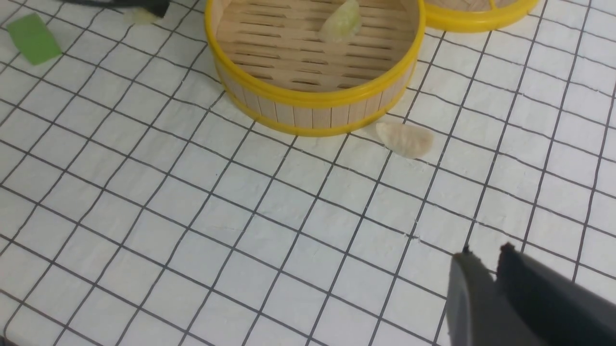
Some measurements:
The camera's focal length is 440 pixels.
<question>Would you say the spot at pixel <151, 22> or the spot at pixel <404, 332> is farther from the camera? Reply in plain English.</question>
<answer>I'd go with the spot at pixel <151, 22>.</answer>
<question>Depth reading at the spot at pixel <36, 143>? Reply in plain English.</question>
<answer>The depth is 45.4 cm.</answer>
<question>What is the Euclidean distance between the spot at pixel <30, 39> and the spot at pixel <459, 160>? Reply in plain English.</question>
<answer>47.2 cm or so.</answer>
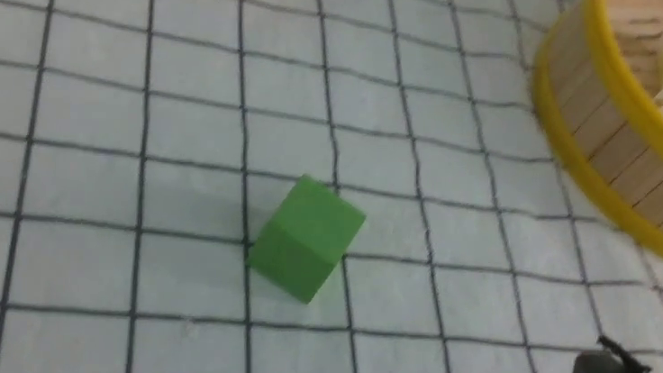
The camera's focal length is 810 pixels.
<question>Depth reading at the spot at pixel <583, 213>? Reply in plain English.</question>
<answer>The depth is 48.5 cm.</answer>
<question>What is the Euclidean distance between the spot at pixel <485, 134> and the spot at pixel <186, 260>? Reply in plain English.</question>
<answer>21.5 cm or so.</answer>
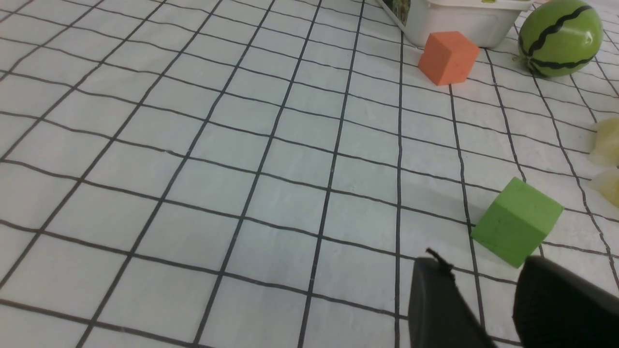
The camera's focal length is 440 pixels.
<question>Depth reading at the spot at pixel <376, 193>? Reply in plain English.</question>
<answer>The depth is 30.0 cm.</answer>
<question>What is the Euclidean distance between the spot at pixel <292, 19> and the spot at pixel <376, 193>? Reply in plain English.</question>
<answer>25.6 cm or so.</answer>
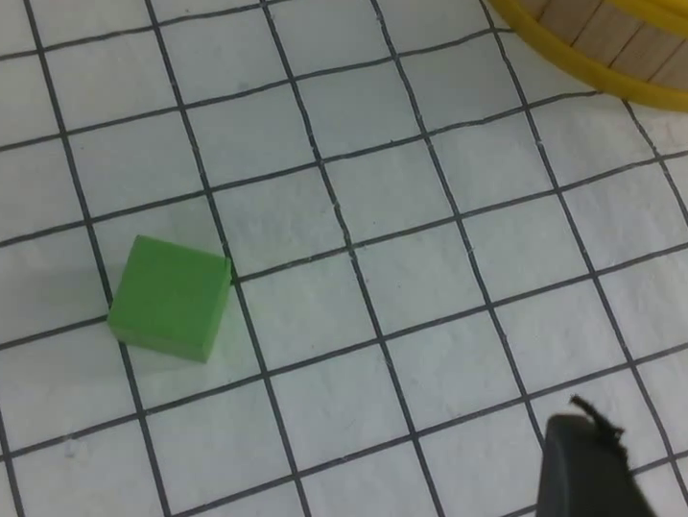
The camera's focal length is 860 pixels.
<question>Depth reading at the spot at pixel <127, 51>? Reply in plain English.</question>
<answer>The depth is 37.2 cm.</answer>
<question>What is the Euclidean distance between the spot at pixel <630, 209> and the spot at pixel <383, 113>? Reply in plain English.</question>
<answer>11.8 cm or so.</answer>
